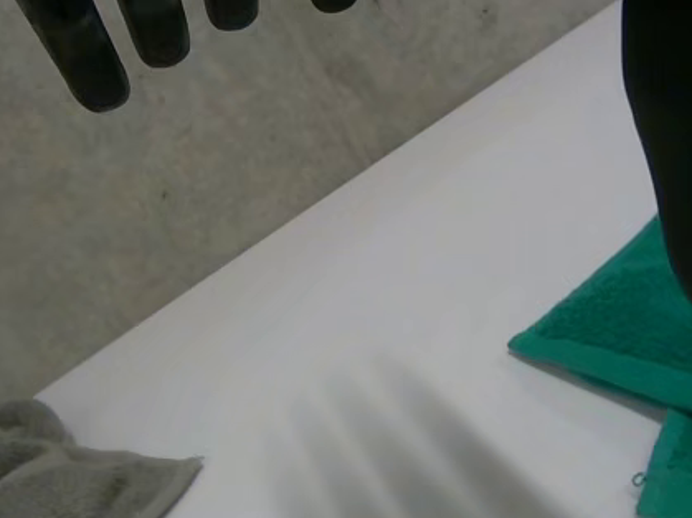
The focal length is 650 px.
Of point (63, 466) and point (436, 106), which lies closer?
point (63, 466)

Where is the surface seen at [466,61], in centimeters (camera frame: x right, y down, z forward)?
(14.2, -23.2, 75.7)

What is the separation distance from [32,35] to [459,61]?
1.492 ft

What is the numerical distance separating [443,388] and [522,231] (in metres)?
0.139

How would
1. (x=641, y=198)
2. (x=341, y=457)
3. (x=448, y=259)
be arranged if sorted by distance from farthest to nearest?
(x=448, y=259)
(x=641, y=198)
(x=341, y=457)

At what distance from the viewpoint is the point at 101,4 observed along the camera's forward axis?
2.044 feet

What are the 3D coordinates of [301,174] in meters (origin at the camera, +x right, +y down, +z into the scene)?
(-0.050, -0.095, 0.727)

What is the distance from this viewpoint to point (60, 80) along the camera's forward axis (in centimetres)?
63.3

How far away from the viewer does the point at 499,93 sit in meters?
0.721

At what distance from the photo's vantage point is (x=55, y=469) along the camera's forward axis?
36.6 cm

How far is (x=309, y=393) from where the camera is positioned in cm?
39.0

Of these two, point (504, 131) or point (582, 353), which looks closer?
point (582, 353)

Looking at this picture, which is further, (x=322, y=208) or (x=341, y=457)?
(x=322, y=208)

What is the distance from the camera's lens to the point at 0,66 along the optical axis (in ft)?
2.009

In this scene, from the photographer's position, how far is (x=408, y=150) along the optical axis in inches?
28.20

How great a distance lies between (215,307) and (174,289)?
0.117 metres

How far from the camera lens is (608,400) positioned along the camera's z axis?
0.864 feet

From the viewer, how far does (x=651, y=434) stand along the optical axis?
0.784 feet

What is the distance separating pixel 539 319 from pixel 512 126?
0.310 metres

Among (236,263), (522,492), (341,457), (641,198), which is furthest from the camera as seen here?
(236,263)

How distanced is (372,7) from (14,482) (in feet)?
1.879

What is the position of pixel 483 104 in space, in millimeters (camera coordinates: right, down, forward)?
(151, -171, 712)

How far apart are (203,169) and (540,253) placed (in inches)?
16.56
